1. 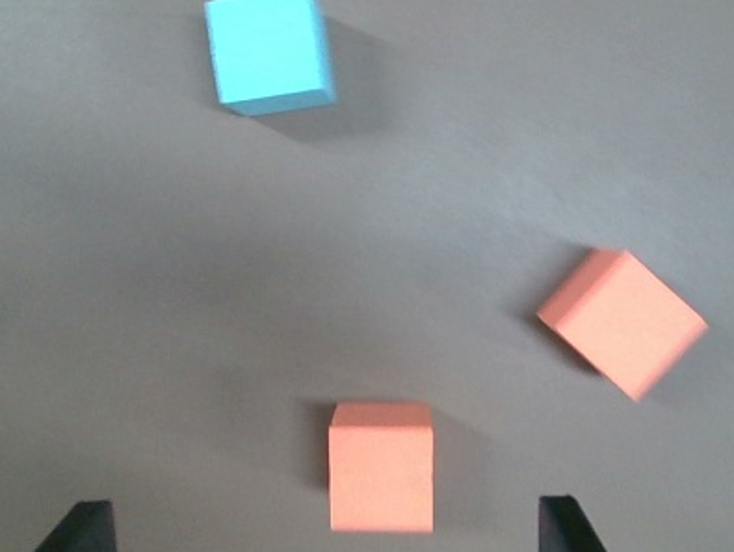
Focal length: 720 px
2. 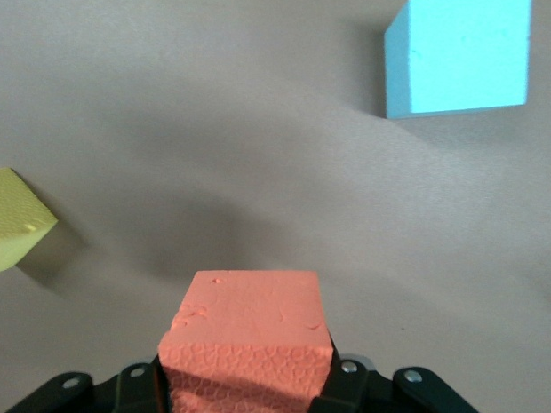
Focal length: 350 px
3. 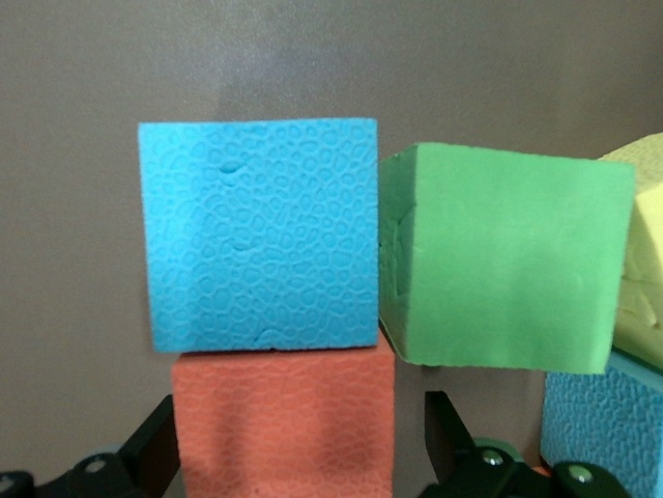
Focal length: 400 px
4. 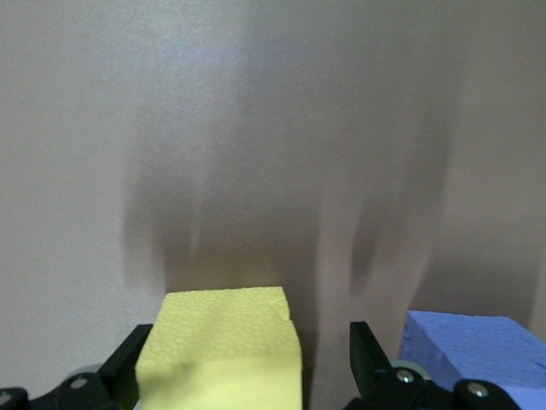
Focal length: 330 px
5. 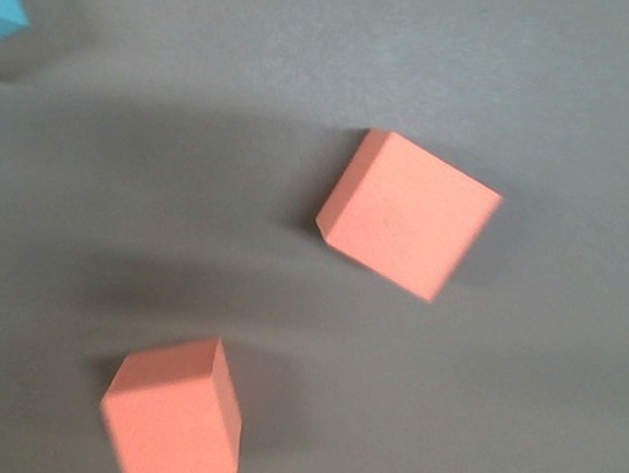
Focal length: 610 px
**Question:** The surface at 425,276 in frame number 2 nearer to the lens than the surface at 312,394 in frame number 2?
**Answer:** no

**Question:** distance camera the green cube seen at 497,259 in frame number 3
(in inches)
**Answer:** Its depth is about 4.2 inches.

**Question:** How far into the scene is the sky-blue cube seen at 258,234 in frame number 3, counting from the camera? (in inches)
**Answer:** Around 4.0 inches.

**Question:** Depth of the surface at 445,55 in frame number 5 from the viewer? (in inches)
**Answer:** Its depth is about 13.3 inches.

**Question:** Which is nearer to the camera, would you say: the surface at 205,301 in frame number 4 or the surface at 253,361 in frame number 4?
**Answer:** The surface at 253,361 in frame number 4, it seems.

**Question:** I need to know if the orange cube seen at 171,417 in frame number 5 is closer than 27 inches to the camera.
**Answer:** yes

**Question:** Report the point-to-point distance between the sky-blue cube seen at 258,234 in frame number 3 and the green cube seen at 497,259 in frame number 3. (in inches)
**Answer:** 2.5 inches

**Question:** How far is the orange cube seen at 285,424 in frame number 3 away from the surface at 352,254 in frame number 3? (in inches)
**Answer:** Around 1.9 inches, point to point.

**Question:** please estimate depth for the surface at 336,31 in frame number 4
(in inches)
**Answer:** 6.2 inches, roughly.

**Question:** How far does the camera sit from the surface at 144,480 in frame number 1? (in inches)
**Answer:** The depth is 19.2 inches.

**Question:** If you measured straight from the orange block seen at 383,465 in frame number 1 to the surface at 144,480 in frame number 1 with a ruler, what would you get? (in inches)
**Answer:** It comes to 7.0 inches.

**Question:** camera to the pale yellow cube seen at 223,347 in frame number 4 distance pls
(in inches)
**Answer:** It's roughly 4.7 inches from the lens.

